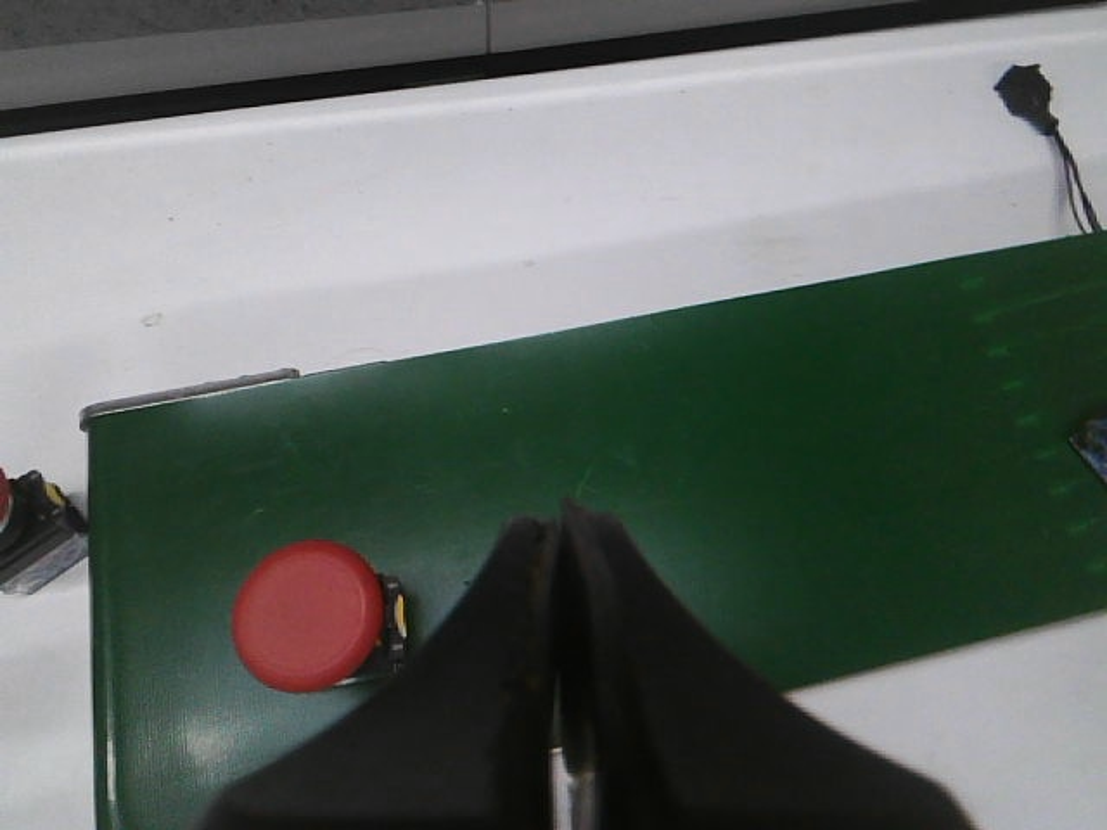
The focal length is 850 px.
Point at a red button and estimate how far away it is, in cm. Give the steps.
Location: (308, 606)
Opposite edges: (232, 615), (383, 615)
Size in the image = 383 - 232 = 151 px
Physical size: about 4.1 cm
Depth = focal length * physical size / size in the image = 850 * 4.1 / 151 = 23.1 cm
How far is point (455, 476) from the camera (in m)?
0.31
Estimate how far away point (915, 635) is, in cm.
29.8
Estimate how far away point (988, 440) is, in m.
0.33
